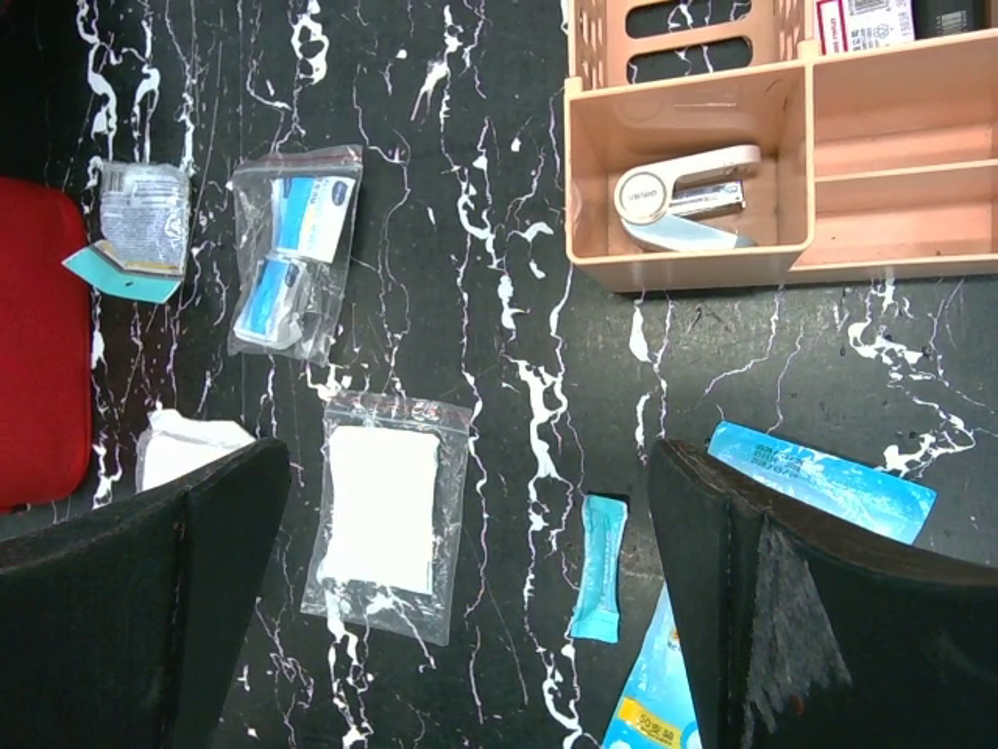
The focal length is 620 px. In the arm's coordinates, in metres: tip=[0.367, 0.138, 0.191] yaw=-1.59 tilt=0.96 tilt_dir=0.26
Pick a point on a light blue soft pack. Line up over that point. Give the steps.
Light blue soft pack: at (604, 515)
Spot straight below the gripper: (600, 420)
Error right in the image ≈ 0.003 m
Error up in the image ≈ -0.047 m
Image right, in the arm's axes = (cos(yaw), sin(yaw)) = (cos(-1.59), sin(-1.59)) = (-0.019, -1.000)
Image up, in the arm's axes = (-sin(yaw), cos(yaw)) = (1.000, -0.019)
Move = error right × image right + error up × image up = 0.003 × (-0.019, -1.000) + (-0.047) × (1.000, -0.019) = (-0.047, -0.002) m
New position = tip + move = (0.367, 0.138) + (-0.047, -0.002) = (0.320, 0.136) m
Distance to move = √((-0.047)² + (-0.002)²) = 0.047 m
Lined up to begin with (within 0.02 m)? 0.047 ≥ 0.02, so no
